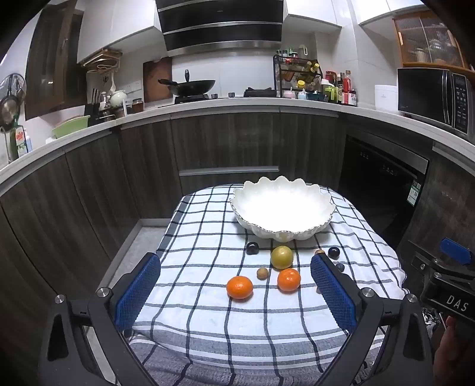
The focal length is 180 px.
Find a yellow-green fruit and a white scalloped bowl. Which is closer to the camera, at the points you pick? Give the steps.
Yellow-green fruit: at (282, 255), depth ≈ 33.7 cm
White scalloped bowl: at (281, 209), depth ≈ 53.8 cm
Compare the depths: 33.7 < 53.8
Answer: yellow-green fruit
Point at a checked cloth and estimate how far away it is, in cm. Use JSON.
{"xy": [193, 335], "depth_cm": 22.6}
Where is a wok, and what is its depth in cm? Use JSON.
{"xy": [196, 87], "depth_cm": 96.3}
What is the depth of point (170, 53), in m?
1.02
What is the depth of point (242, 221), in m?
0.41
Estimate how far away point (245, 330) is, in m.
0.24
